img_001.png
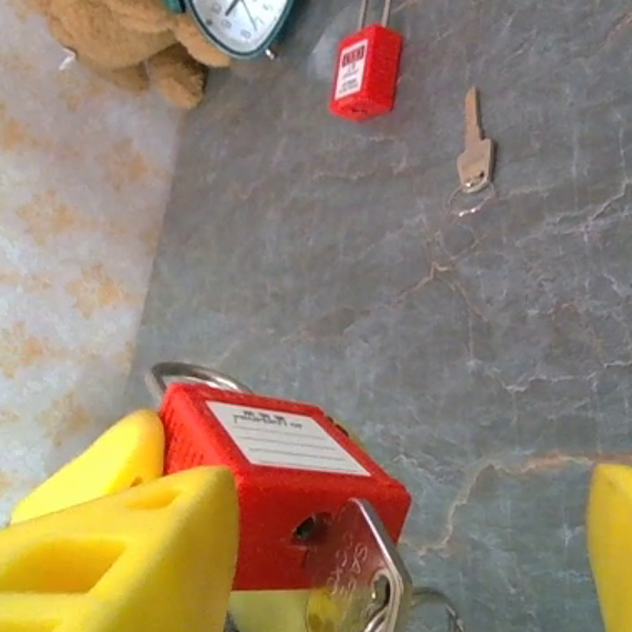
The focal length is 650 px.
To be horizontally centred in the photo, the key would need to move left.
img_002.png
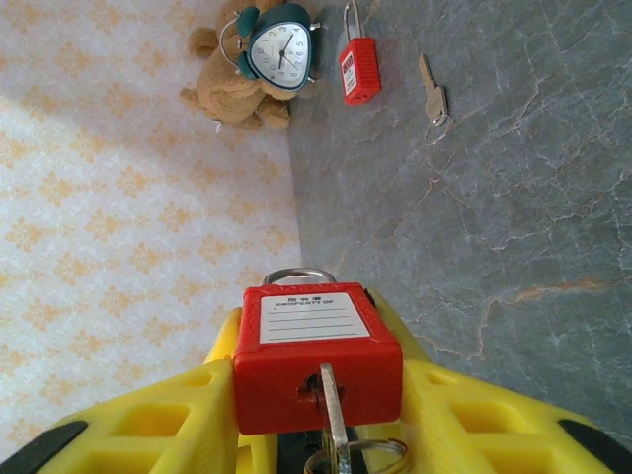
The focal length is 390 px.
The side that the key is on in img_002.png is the right.
